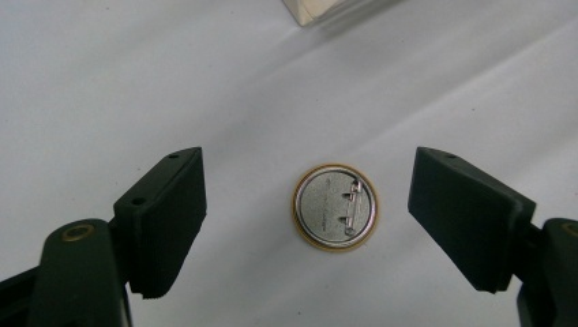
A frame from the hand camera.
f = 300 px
Please report the distance between the lens and point x=79, y=36. Answer in inches. Roughly is fine. Leave out the unit.
7
Find out if point x=394, y=199 is farther than 3.2 inches from the camera
Yes
the depth at point x=321, y=123? Answer in inches. Roughly is fine. Leave out the unit.
6
